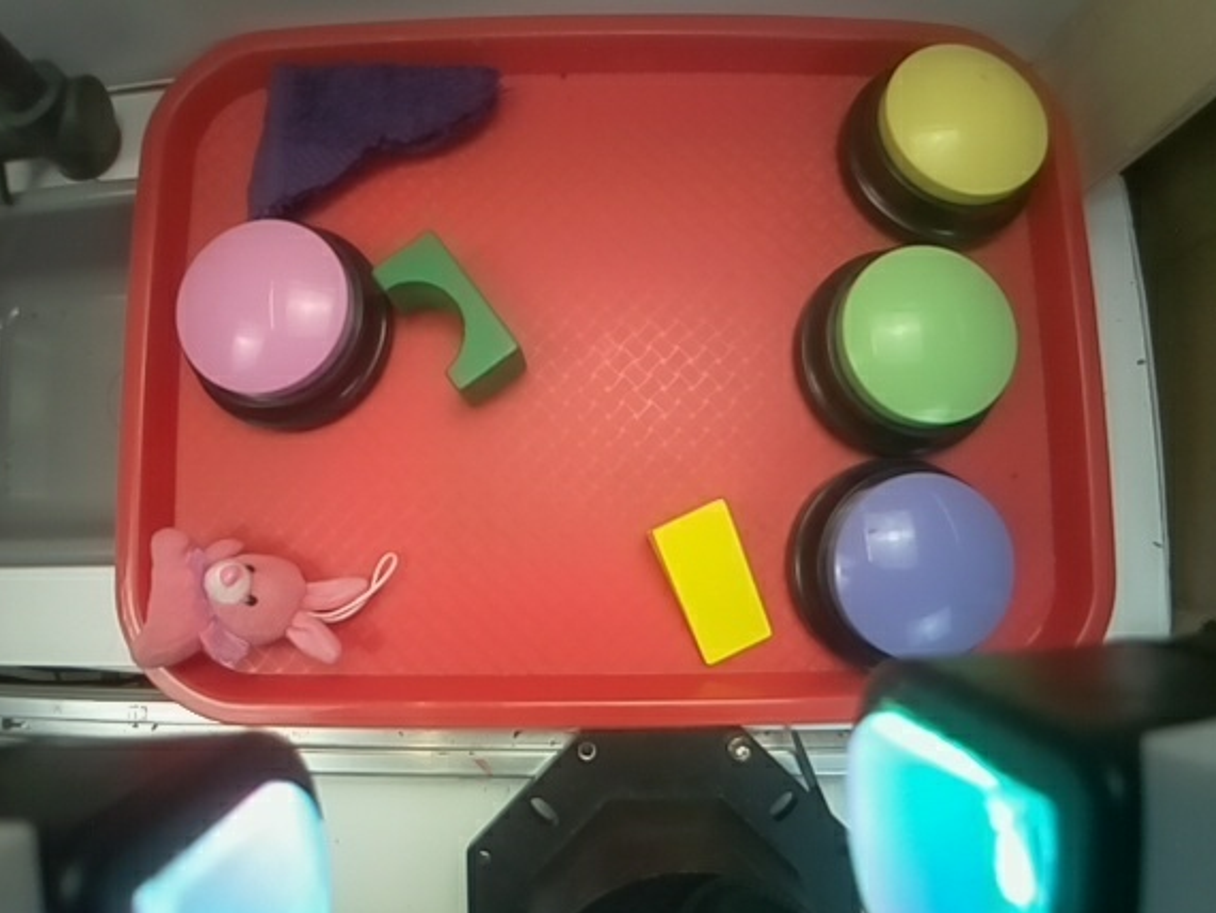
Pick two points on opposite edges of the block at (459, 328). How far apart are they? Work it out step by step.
Physical size ≈ 6.6 cm
Opposite edges: (401, 250), (501, 384)
Size in pixels = √((501 - 401)² + (384 - 250)²) = 167 px
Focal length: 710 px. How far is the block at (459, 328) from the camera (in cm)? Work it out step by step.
Distance = focal length × physical size / size in pixels = 710 × 6.6 / 167 = 28.1 cm
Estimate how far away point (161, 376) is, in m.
0.29
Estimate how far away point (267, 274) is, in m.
0.27
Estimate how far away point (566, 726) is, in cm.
27.9
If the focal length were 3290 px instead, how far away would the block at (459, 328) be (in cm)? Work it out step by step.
Distance = focal length × physical size / size in pixels = 3290 × 6.6 / 167 = 130.0 cm
